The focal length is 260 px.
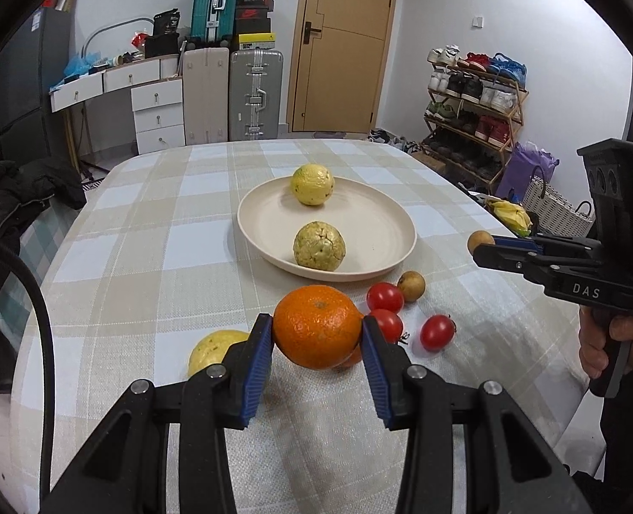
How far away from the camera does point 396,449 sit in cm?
15.9

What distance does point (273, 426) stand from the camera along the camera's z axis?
0.169m

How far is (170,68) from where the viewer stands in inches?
58.46

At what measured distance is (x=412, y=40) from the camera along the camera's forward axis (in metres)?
2.299

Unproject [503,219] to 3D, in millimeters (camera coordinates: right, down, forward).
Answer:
(804, -158, 909)

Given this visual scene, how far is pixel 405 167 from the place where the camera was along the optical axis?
2.132 feet

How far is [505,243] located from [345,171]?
0.429 metres

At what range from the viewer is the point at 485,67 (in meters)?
1.287

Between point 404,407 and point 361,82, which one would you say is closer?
point 404,407

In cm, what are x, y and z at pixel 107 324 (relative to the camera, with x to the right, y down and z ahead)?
(-22.0, 7.2, 20.5)

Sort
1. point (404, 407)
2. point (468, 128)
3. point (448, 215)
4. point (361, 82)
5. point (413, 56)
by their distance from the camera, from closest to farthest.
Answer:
point (404, 407) < point (448, 215) < point (468, 128) < point (413, 56) < point (361, 82)

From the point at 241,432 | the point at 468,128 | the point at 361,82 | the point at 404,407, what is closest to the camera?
the point at 404,407

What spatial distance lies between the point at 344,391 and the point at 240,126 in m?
2.326

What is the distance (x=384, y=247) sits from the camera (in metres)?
0.351

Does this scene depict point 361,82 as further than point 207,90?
Yes

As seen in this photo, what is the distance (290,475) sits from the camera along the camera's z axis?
13.9 cm

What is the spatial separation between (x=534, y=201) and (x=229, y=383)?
1.473 m

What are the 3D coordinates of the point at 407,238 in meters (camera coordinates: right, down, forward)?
(0.124, -0.025, 0.343)

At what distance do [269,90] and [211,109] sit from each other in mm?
522

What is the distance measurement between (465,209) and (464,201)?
56mm

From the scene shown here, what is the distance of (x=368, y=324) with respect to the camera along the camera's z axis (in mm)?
110

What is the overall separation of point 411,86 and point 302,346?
139.03 inches

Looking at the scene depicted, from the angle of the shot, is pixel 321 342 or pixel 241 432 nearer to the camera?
pixel 321 342
